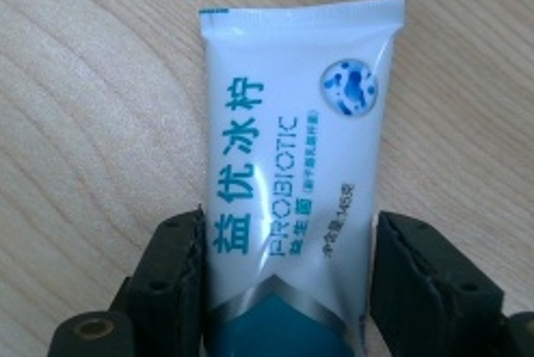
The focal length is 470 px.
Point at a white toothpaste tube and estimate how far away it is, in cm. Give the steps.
Position in the image: (299, 59)
Edges: (208, 237), (370, 237)
Apparent span = 370 - 208 = 162 px
Real span ≈ 3.0 cm
Depth = focal length * real span / apparent span = 470 * 3.0 / 162 = 8.7 cm
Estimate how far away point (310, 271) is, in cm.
8.2
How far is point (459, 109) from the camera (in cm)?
11.8
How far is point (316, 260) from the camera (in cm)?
8.2
